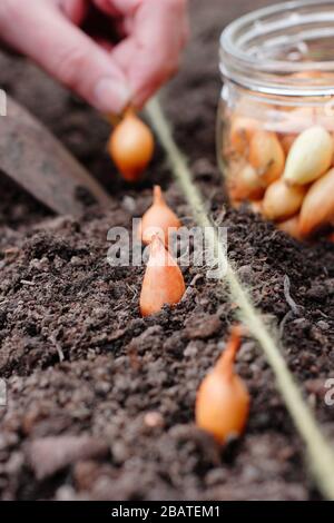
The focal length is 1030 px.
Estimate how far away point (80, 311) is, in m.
0.455
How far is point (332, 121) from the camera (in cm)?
51.8
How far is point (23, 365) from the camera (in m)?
0.436
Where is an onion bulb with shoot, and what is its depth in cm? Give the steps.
Position in the image: (224, 396)
Edges: (218, 442), (235, 326)
Size in pixels = sqrt((235 - 218)**2 + (442 - 326)**2) = 117 px
Actual size ~ 4.4 cm
Distance = focal length * actual size / size in pixels = 1030 * 4.4 / 117 = 38.7 cm
